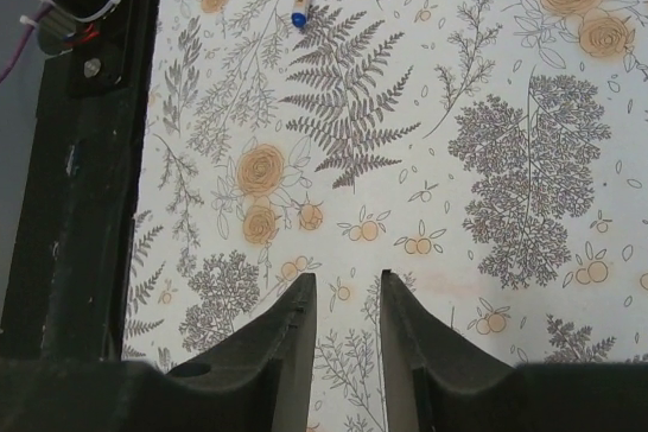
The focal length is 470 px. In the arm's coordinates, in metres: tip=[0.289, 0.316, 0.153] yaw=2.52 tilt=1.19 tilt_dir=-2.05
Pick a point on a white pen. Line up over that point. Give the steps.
White pen: at (300, 8)
Where the gripper would land: (426, 321)
Gap right in the picture ≈ -0.082 m
Gap up in the picture ≈ 0.231 m
Picture right, in the arm's axes = (cos(yaw), sin(yaw)) = (cos(2.52), sin(2.52)) = (-0.813, 0.582)
Picture up, in the arm's axes = (-sin(yaw), cos(yaw)) = (-0.582, -0.813)
Move = gap right × picture right + gap up × picture up = -0.082 × (-0.813, 0.582) + 0.231 × (-0.582, -0.813) = (-0.068, -0.236) m
Target = tip + move = (0.289, 0.316) + (-0.068, -0.236) = (0.221, 0.080) m
Distance to move = √((-0.068)² + (-0.236)²) = 0.246 m
Lined up to begin with (within 0.02 m)? 0.246 ≥ 0.02, so no
